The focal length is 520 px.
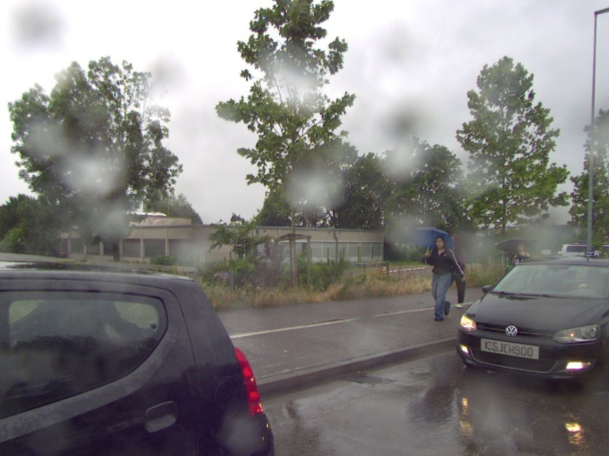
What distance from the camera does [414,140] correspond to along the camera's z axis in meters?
70.8

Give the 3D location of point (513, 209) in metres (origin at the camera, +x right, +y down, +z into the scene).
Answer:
(8.78, -0.71, 23.88)

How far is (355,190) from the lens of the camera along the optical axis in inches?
2968

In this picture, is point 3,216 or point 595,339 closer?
point 595,339

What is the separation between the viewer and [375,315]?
34.0 ft

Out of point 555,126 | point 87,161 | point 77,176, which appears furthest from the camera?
point 77,176

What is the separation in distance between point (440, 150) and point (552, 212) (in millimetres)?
47534

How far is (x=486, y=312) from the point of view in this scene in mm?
6422

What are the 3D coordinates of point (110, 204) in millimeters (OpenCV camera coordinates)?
(-12537, -1503, 32400)

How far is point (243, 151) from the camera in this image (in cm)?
1435

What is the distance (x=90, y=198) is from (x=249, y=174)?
72.1 ft

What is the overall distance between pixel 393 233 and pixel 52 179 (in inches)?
1690

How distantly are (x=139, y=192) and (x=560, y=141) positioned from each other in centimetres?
2493

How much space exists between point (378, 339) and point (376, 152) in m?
67.6

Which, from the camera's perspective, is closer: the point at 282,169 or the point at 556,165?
the point at 282,169

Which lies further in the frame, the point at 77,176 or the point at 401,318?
the point at 77,176

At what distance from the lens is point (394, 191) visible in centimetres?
6737

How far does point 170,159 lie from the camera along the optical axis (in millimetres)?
38401

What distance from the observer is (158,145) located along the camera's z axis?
3811cm

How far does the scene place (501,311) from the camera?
6.31 metres

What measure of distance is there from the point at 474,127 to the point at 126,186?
23.1 m

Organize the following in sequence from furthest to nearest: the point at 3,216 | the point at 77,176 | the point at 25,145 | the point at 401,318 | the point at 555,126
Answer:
the point at 3,216 → the point at 77,176 → the point at 25,145 → the point at 555,126 → the point at 401,318

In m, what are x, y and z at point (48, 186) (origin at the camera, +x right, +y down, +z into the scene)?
(-16.27, -2.60, 31.36)
